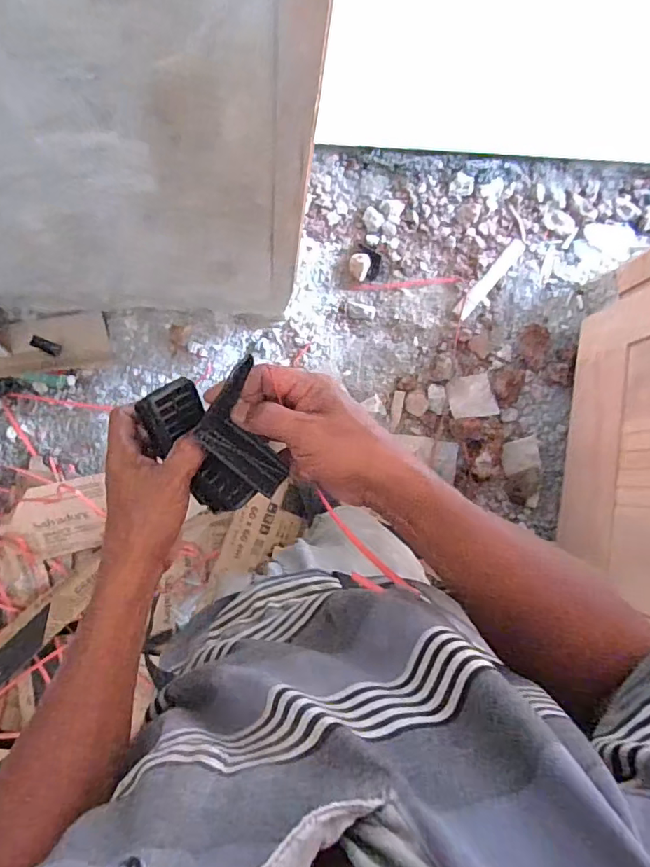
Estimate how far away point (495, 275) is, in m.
1.392
